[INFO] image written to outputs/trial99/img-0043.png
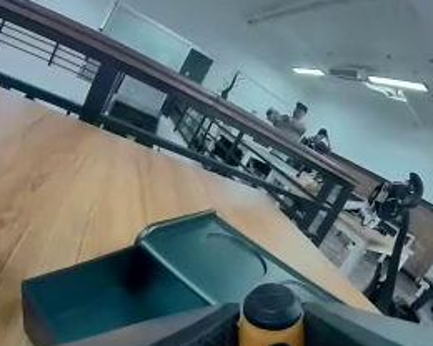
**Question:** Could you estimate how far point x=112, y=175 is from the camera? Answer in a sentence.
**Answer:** I'd say 0.488m.

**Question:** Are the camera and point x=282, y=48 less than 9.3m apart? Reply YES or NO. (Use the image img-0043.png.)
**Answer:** YES

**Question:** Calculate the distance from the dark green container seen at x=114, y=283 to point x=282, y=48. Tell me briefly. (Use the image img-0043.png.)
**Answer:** Around 6.606m, point to point.

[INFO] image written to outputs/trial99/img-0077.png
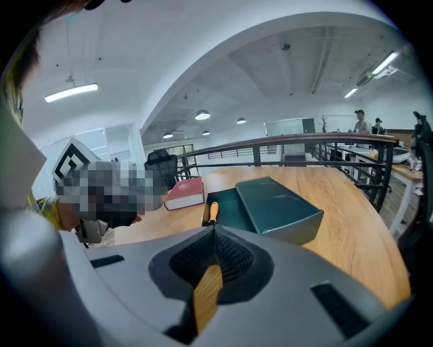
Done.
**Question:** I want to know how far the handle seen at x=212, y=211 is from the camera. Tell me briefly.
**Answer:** Approximately 0.321m.

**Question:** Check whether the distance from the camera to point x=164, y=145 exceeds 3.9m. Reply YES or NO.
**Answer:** YES

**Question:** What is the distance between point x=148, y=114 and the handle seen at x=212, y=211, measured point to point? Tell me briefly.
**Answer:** Straight line: 2.916m.

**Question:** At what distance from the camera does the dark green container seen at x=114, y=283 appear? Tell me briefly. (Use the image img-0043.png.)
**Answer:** Maybe 0.233m.

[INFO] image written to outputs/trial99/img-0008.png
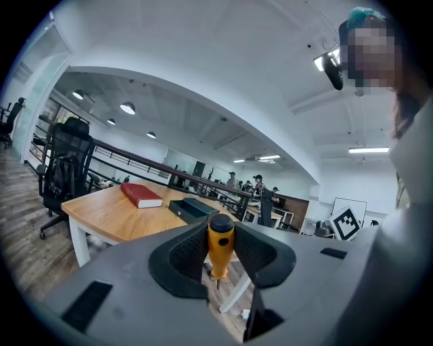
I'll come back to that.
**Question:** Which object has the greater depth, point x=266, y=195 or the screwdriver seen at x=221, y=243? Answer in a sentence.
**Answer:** I think point x=266, y=195.

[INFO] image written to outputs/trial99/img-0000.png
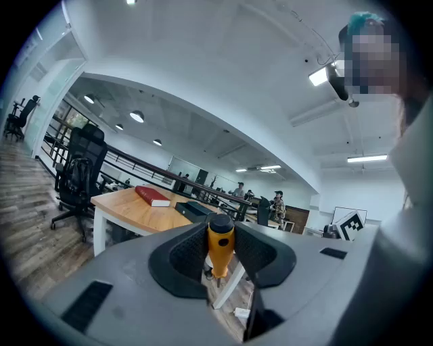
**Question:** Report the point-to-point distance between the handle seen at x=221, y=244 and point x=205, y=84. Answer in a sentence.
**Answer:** I'd say 2.386m.

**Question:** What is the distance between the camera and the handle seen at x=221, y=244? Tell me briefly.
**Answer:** About 0.096m.

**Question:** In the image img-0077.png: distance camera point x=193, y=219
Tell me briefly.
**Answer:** Close to 0.335m.

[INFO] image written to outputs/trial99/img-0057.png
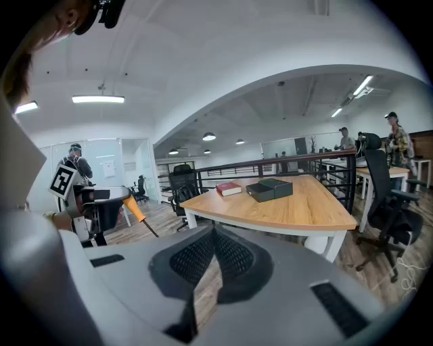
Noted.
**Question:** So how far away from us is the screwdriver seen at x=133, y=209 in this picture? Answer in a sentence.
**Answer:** It's 0.188m away.

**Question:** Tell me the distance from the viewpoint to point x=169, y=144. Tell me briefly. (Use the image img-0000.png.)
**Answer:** Approximately 5.600m.

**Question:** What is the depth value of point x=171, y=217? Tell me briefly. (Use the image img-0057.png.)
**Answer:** 2.228m, roughly.

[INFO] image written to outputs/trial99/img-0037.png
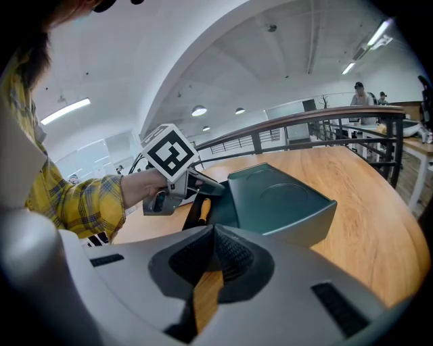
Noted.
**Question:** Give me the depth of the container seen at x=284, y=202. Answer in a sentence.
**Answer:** The camera is 0.142m from the container seen at x=284, y=202.

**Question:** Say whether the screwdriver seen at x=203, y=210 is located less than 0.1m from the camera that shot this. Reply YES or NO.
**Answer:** NO

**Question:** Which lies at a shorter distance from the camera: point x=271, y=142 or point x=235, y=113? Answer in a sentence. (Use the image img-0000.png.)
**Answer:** Point x=235, y=113 sits closer.

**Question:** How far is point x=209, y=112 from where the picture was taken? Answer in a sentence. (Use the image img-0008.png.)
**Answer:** It's 3.638m away.

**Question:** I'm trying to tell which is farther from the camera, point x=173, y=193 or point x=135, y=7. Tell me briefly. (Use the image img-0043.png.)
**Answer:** Point x=135, y=7, I'd say.

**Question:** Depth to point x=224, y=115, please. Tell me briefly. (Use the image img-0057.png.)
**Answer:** 4.426m.

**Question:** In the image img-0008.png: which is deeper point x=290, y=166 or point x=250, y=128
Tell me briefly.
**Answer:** Point x=290, y=166, by depth.

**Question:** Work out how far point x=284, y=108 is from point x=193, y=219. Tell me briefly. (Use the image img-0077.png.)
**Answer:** Around 6.126m.

